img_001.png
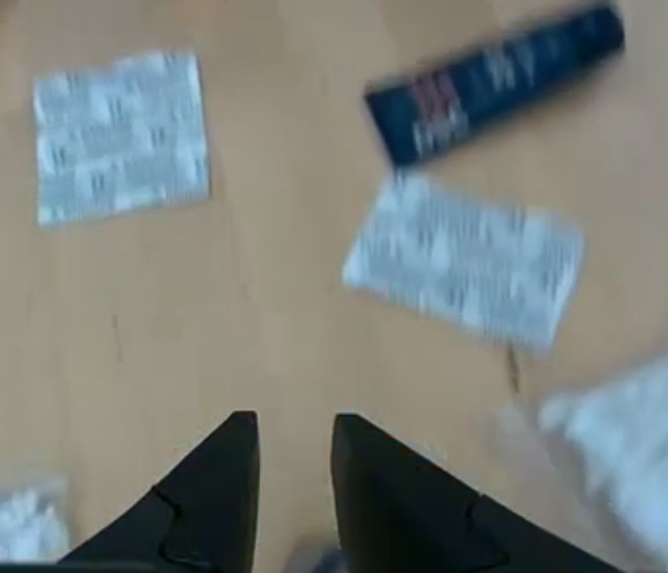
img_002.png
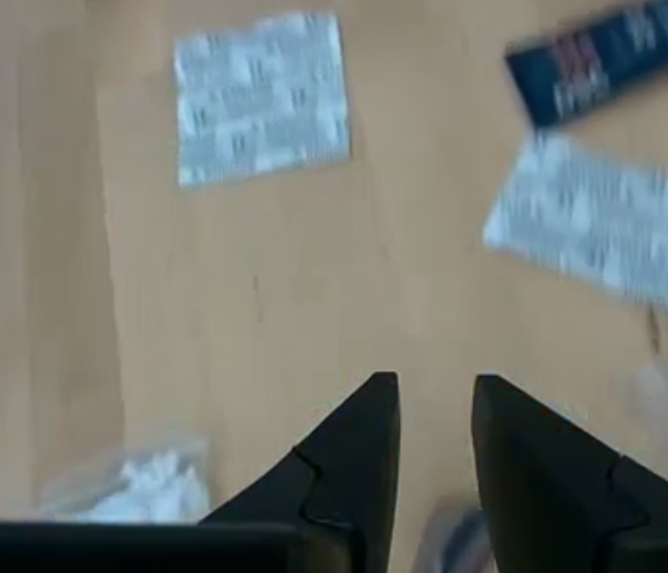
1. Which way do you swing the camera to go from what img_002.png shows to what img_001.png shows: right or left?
right
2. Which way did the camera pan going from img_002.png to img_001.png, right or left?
right
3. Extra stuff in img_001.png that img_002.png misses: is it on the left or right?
right
